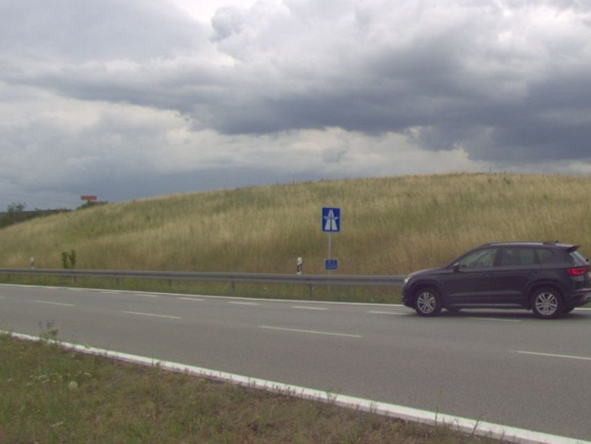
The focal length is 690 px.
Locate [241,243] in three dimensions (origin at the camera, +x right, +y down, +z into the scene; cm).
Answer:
(-264, 108, 3571)

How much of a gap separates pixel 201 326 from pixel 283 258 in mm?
18153

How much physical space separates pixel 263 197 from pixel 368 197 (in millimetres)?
11536

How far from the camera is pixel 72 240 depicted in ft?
177

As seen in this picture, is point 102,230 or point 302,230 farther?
point 102,230

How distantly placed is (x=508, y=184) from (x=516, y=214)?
13.3 m

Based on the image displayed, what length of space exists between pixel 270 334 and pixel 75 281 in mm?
23973

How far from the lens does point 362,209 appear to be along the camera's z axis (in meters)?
40.6

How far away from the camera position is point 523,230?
27.3 metres

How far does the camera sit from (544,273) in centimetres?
1348

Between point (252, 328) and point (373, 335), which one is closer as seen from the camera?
point (373, 335)

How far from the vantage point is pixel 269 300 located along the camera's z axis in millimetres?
22630

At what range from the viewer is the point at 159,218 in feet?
182

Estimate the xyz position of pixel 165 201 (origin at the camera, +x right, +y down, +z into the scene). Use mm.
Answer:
(-11892, -1811, 67086)

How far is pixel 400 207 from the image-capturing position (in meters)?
39.9

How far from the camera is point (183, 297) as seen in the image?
25563 millimetres

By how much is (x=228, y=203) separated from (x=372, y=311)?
39.3m

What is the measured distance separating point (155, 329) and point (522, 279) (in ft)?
24.1

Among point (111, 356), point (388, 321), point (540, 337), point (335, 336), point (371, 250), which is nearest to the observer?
point (111, 356)

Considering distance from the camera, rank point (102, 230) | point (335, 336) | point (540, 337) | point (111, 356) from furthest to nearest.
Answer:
point (102, 230) → point (335, 336) → point (540, 337) → point (111, 356)

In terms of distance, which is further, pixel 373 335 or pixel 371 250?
pixel 371 250

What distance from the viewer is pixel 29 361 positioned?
961 cm

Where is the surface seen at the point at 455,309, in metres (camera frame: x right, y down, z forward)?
(3.41, 1.81, 14.40)
